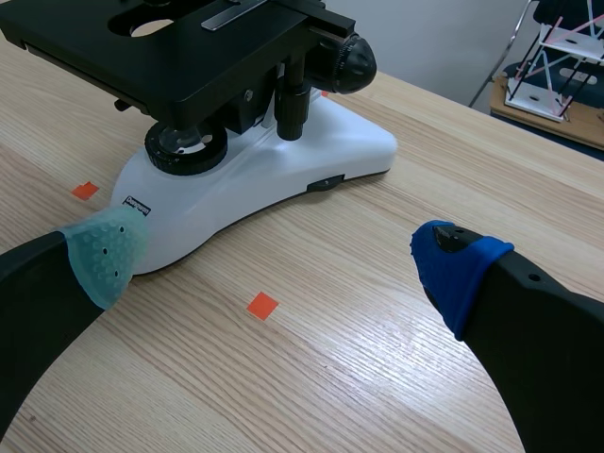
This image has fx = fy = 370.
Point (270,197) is 26 mm above the tabletop.
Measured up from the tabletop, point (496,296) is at 218 mm.
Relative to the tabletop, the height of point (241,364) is 0 mm.
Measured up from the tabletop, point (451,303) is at 202 mm.
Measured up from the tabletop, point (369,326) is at 0 mm.
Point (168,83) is 185 mm above the tabletop.
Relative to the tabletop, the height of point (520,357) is 217 mm.
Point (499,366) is 208 mm above the tabletop.
